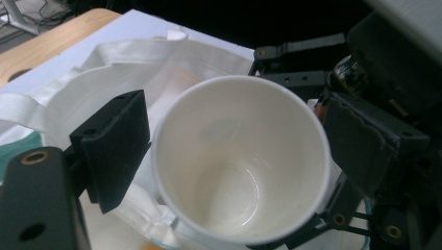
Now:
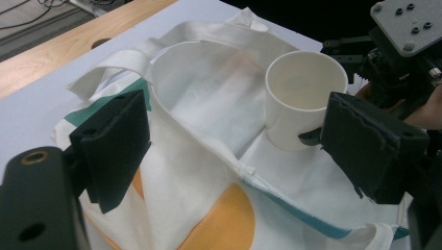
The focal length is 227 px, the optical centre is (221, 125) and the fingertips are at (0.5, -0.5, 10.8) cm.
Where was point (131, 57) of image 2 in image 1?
[7, 104]
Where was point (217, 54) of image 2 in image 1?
[140, 73]
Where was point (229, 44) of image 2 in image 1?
[144, 61]
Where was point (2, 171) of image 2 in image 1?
out of view
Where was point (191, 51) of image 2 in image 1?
[105, 77]
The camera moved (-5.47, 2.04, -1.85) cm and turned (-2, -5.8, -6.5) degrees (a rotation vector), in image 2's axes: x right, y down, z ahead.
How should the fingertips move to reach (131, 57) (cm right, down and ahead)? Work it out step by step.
Same point in image 1: (7, 104)
Lens distortion: small
Without the rotation = (7, 104) rotated by (2, 5.8, 6.5) degrees = (49, 77)
Shift in x = 49 - 131 = -82 px
Pixels from centre = 49 - 221 = -172 px
Depth = (focal length · move right - pixels from centre · move ahead) / shift = (227 · (-5.47) - (-172) · (-1.85)) / (-82) = (-1241.69 - 318.2) / (-82) = -1559.89 / (-82) = 19.0 cm
Right of the camera = (x - centre x) · depth / focal length = (131 - 221) · 19.0 / 227 = -7.5 cm
Down from the camera = (y - centre y) · depth / focal length = (57 - 125) · 19.0 / 227 = -5.7 cm
From the fingertips = (right, down, depth) - fingertips = (-7.5, -5.7, 19.0) - (0.5, -0.5, 10.8) = (-8.0, -5.2, 8.2) cm
Between the fingers? no
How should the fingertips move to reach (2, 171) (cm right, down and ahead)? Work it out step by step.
Same point in image 1: out of view, so can't triangulate
Estimated depth ≈ 23.2 cm
Right of the camera ≈ -22.5 cm
Down from the camera ≈ 4.8 cm
From the fingertips = (right, down, depth) - fingertips = (-22.5, 4.8, 23.2) - (0.5, -0.5, 10.8) = (-23.0, 5.3, 12.4) cm
Between the fingers? no
